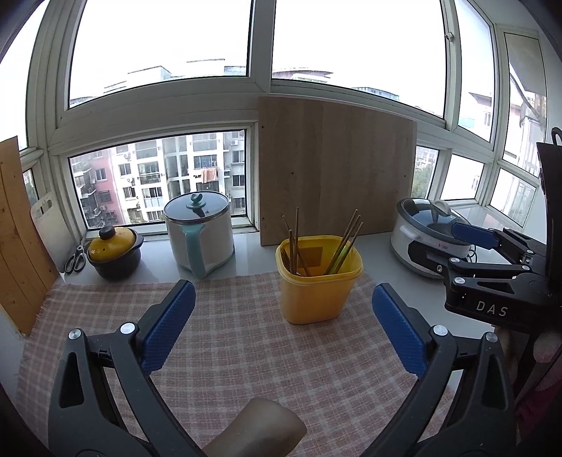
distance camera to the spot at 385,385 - 0.259 meters
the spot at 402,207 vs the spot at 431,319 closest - the spot at 431,319
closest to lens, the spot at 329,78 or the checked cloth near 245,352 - the checked cloth near 245,352
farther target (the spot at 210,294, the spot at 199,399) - the spot at 210,294
